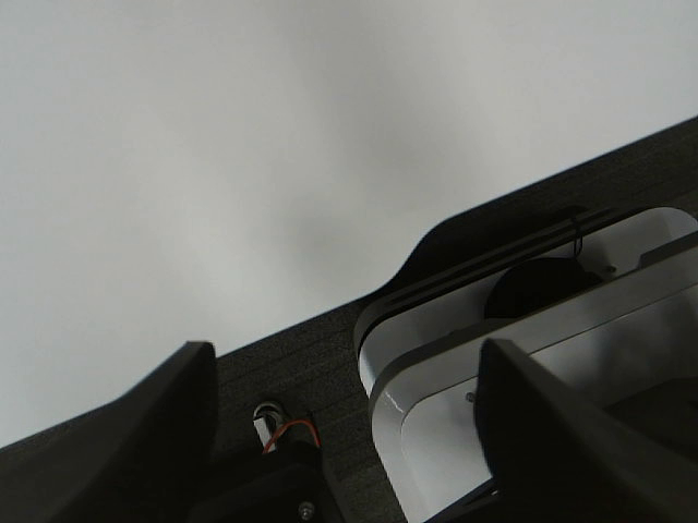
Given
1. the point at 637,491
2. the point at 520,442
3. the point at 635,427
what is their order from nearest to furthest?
1. the point at 637,491
2. the point at 520,442
3. the point at 635,427

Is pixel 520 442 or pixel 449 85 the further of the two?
pixel 449 85

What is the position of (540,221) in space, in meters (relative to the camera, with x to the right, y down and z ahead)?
(0.382, -0.032, 1.067)

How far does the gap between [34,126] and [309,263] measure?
0.173 metres

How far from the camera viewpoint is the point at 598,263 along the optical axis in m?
0.760

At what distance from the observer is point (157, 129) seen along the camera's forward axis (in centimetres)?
31.0

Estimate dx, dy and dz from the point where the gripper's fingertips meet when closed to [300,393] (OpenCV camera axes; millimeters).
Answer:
(-93, 283, 964)

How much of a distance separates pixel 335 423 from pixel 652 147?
83.8cm

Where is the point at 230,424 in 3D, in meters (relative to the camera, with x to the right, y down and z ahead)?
(-0.234, 0.375, 1.087)

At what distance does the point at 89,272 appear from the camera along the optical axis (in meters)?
0.314

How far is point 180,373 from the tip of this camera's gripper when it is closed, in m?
0.038

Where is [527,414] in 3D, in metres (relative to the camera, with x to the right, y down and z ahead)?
(0.031, 0.031, 0.094)

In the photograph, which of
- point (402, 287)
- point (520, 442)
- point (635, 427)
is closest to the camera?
point (520, 442)

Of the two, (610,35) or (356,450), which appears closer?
(610,35)

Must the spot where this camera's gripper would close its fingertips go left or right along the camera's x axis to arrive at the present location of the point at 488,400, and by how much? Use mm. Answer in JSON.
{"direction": "right", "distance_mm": 30}

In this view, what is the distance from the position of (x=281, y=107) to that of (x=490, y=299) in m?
0.570

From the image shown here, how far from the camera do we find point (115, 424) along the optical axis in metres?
0.082

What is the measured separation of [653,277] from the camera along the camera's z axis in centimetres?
52.4

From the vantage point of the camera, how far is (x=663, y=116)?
1.058ft

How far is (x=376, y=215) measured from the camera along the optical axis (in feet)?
1.047

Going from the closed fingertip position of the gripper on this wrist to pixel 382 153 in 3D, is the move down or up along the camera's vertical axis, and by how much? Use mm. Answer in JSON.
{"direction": "up", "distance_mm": 82}

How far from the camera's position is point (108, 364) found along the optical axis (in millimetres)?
318

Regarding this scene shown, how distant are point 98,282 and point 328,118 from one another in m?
0.164

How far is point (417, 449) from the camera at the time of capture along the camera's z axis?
0.553 m

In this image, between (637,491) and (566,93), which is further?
(566,93)

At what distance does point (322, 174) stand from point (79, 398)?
0.194m

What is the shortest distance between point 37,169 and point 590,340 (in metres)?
0.476
